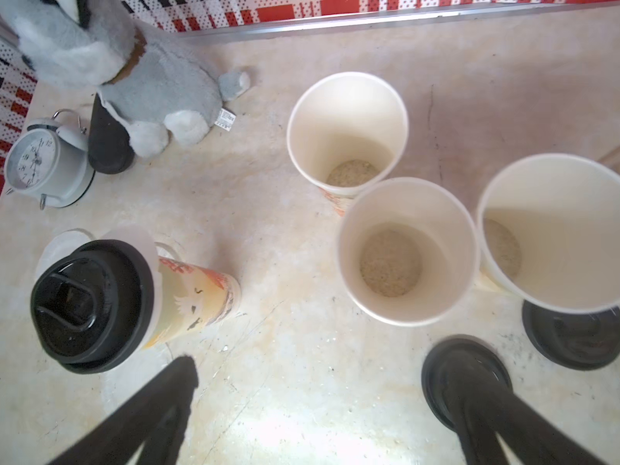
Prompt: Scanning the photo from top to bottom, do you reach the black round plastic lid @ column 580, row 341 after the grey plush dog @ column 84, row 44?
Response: yes

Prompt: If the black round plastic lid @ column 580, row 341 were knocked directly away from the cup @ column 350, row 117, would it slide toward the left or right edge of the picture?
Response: right

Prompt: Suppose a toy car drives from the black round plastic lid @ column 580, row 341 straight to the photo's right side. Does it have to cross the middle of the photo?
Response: no

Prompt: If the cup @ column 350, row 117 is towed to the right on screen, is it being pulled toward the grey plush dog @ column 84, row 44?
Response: no

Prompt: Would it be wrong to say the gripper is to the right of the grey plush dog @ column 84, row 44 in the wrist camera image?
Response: no

